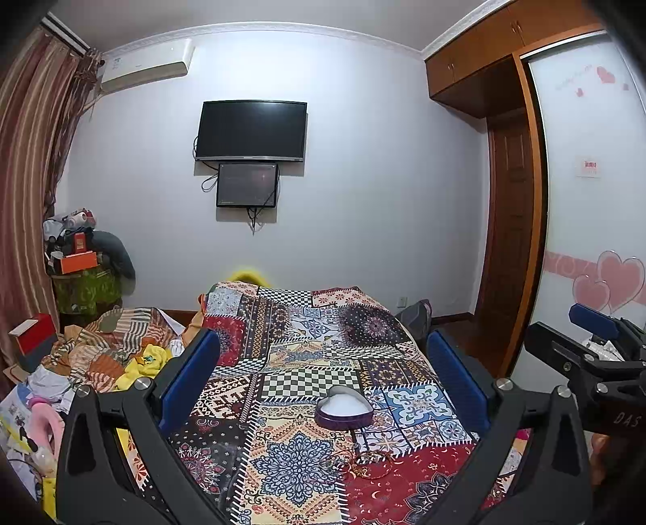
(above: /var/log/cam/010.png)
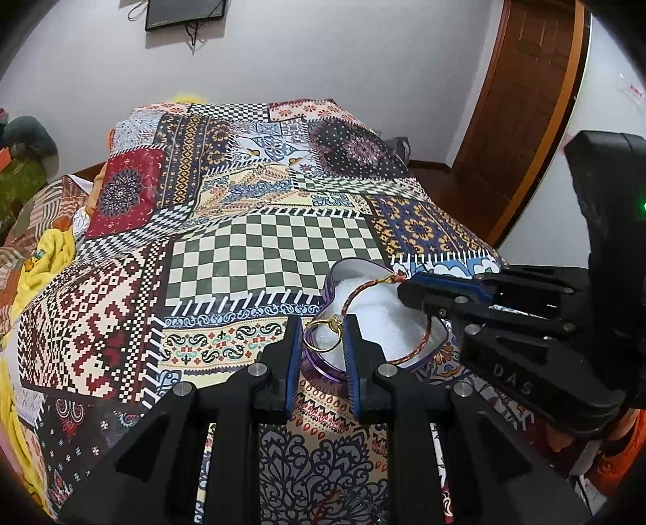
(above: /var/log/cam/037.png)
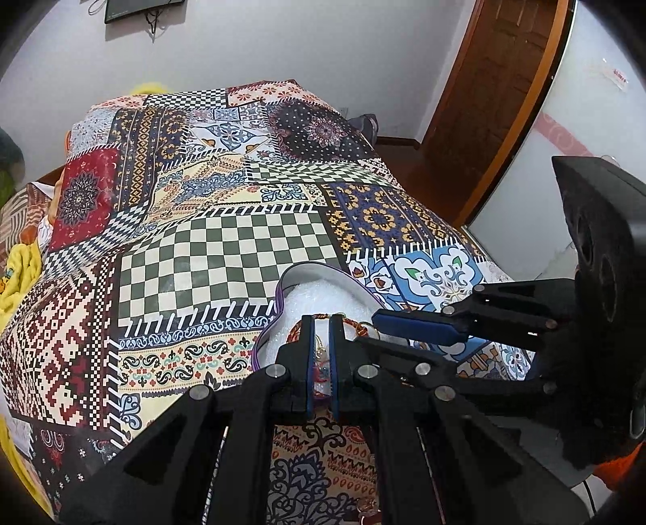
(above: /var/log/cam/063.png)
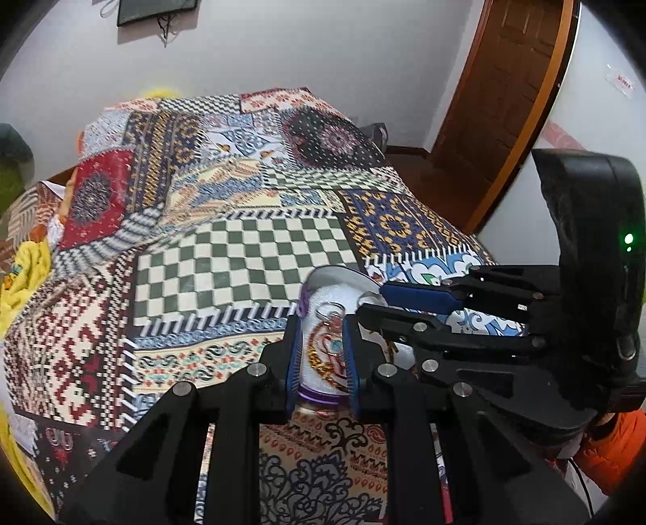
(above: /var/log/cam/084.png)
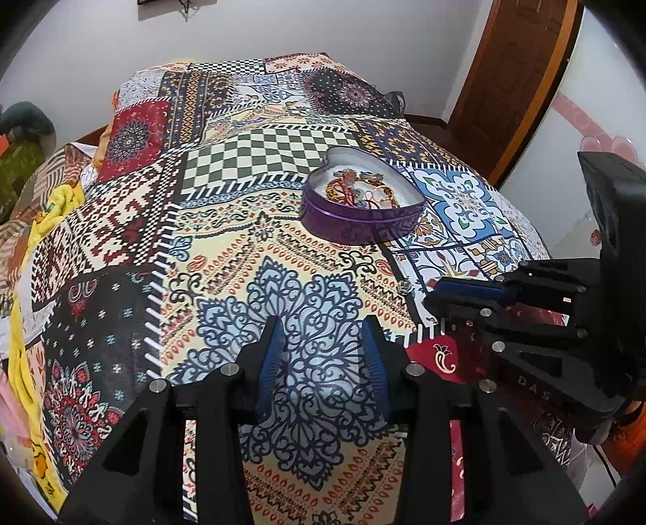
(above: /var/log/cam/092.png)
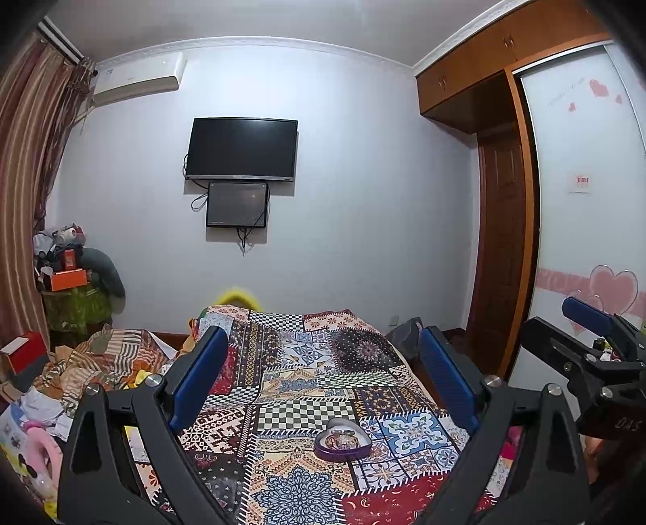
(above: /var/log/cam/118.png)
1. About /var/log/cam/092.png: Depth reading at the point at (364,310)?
0.5 ft
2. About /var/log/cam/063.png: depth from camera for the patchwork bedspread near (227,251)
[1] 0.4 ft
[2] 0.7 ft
[2]
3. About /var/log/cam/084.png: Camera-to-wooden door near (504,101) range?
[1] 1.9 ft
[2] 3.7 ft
[2]
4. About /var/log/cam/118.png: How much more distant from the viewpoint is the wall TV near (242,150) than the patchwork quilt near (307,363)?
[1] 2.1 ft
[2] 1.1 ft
[1]
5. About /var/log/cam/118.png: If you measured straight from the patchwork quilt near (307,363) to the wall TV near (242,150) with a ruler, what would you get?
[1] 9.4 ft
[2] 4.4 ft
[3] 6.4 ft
[2]
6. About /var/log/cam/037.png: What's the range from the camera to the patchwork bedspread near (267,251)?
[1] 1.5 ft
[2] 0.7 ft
[2]
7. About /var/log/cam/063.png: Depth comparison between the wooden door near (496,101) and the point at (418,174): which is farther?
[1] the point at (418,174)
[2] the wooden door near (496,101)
[1]
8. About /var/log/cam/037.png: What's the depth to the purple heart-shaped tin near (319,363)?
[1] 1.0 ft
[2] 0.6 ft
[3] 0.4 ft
[3]
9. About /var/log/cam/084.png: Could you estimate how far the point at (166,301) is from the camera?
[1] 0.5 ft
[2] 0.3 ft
[1]
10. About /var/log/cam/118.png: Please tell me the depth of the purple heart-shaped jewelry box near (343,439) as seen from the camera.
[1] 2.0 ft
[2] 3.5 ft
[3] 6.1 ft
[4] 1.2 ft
[4]
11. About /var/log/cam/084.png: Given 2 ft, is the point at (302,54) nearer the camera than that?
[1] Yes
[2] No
[2]
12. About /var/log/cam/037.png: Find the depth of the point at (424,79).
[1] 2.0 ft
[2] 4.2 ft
[2]
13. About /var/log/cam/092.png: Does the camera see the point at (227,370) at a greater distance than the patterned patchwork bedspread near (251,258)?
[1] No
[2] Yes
[1]
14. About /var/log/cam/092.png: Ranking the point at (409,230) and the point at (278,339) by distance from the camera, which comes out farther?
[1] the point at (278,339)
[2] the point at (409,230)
[2]
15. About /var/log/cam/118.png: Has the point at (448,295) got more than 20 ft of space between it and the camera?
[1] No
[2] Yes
[1]
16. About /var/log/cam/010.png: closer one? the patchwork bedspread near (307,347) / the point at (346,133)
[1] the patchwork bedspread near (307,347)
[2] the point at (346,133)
[1]
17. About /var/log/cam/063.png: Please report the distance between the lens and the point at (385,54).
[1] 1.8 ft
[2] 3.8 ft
[2]
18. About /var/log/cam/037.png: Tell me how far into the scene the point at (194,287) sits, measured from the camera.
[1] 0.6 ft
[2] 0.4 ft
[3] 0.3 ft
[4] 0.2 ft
[1]
